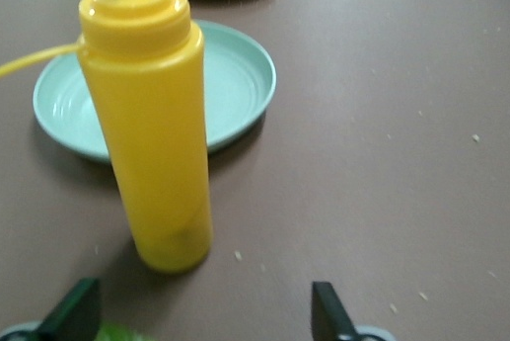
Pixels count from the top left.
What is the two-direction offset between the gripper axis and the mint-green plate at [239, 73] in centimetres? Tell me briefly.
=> Translate 1.7 centimeters to the right and 10.9 centimeters up.
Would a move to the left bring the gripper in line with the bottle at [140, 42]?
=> Yes.
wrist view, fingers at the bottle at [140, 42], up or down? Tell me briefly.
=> Up, as the camera sees it.
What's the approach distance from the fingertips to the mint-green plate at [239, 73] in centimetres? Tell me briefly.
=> Around 20.2 centimeters to go.
